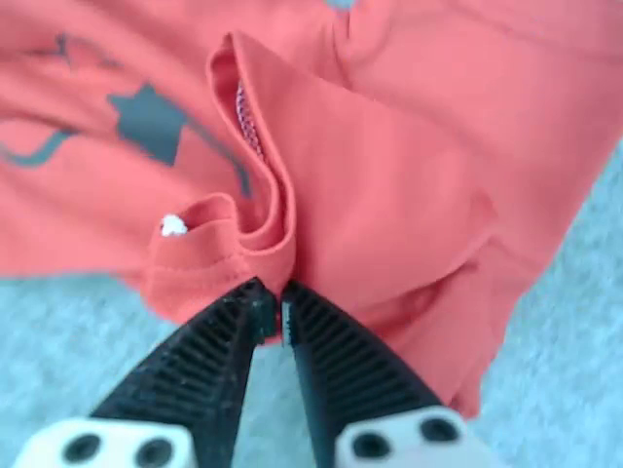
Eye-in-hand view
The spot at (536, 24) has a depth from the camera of 16.6 centimetres.
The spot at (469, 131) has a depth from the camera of 17.3 centimetres.
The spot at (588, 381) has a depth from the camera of 23.1 centimetres.
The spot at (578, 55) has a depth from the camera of 17.0 centimetres.
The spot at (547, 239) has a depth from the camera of 18.7 centimetres.
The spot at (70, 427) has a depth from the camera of 7.5 centimetres.
